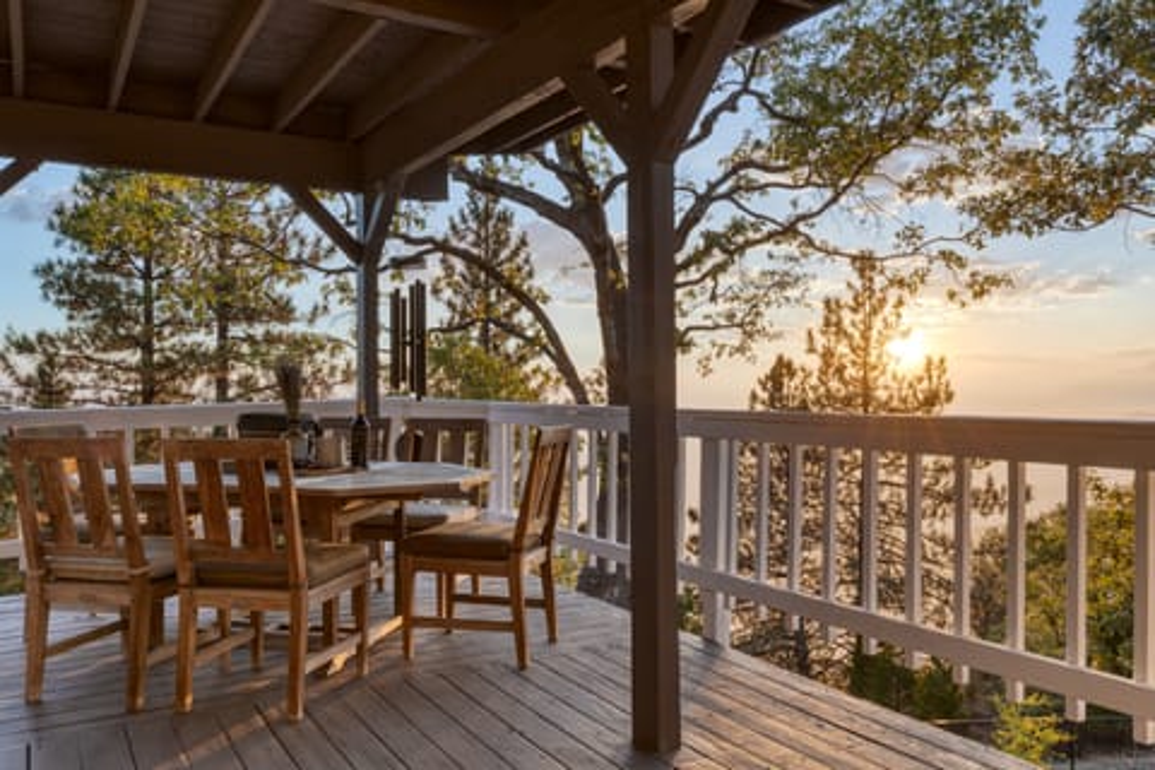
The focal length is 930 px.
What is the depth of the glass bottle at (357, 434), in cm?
411.9
